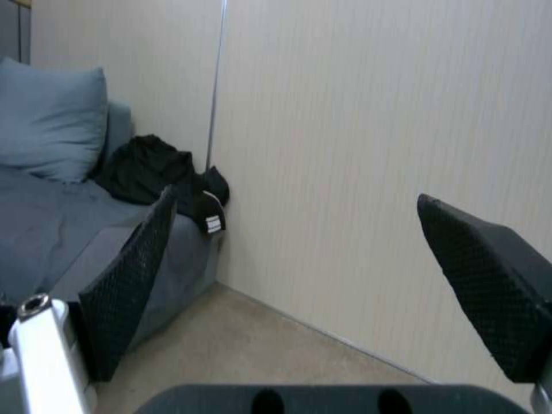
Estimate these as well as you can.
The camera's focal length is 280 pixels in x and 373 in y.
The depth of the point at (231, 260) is 51 inches.
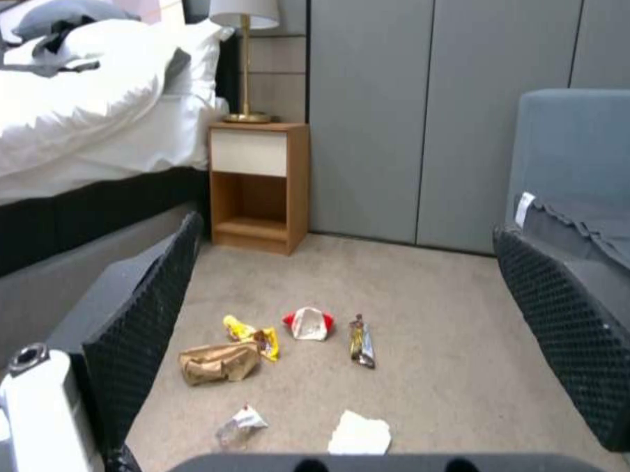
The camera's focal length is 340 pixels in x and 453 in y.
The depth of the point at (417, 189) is 65 inches.
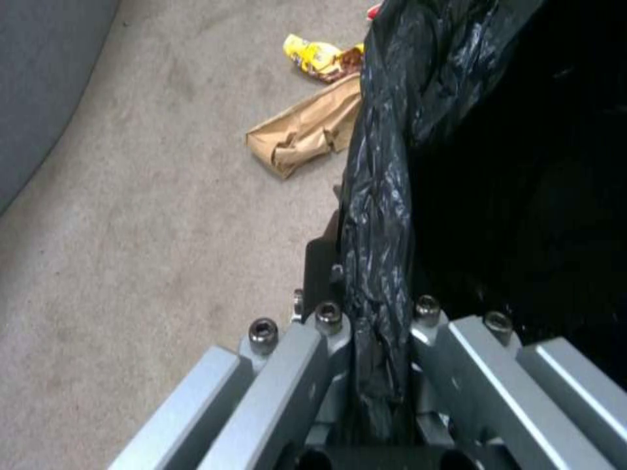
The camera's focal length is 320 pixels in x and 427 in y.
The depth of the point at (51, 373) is 16 inches.
